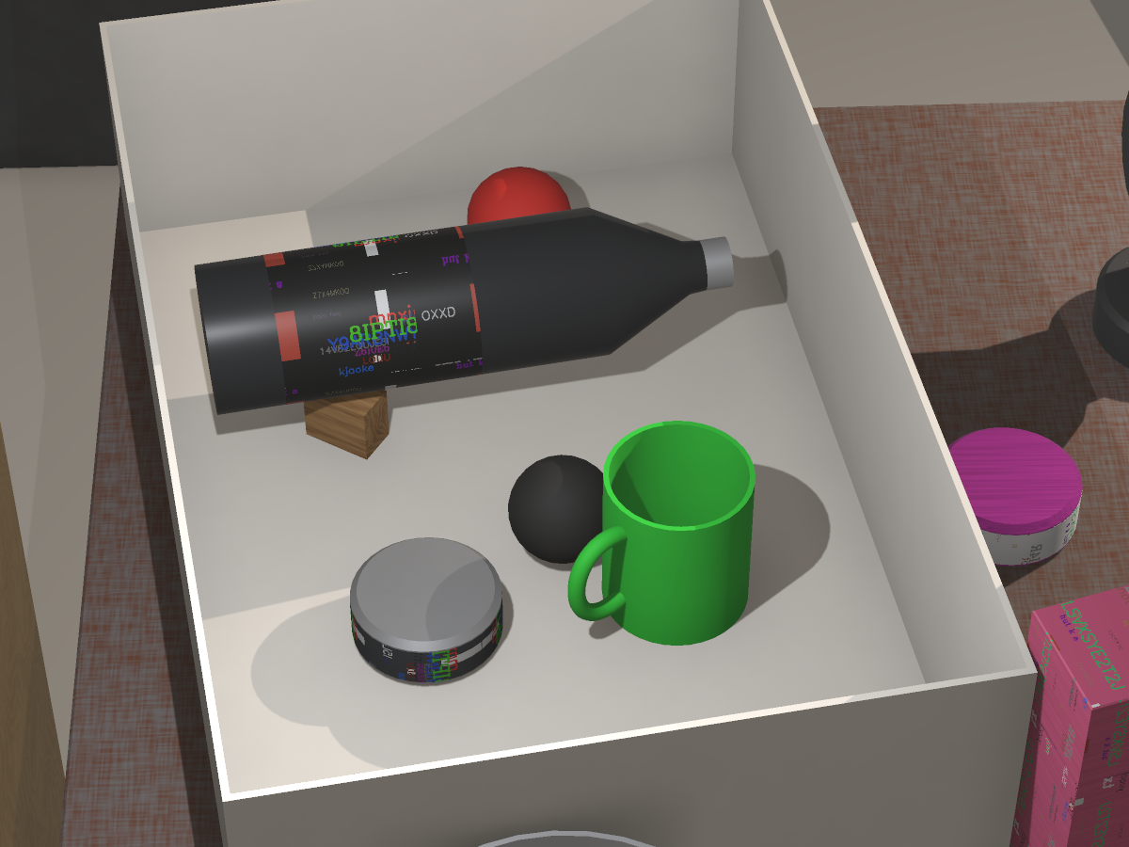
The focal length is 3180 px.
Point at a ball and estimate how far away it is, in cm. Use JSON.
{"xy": [557, 507], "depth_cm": 178.7}
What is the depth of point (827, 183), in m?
1.828
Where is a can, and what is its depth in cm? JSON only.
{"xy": [426, 610], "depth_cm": 175.9}
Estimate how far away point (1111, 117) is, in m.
2.113
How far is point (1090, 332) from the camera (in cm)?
196.8
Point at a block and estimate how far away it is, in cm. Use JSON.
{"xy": [349, 422], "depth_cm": 187.3}
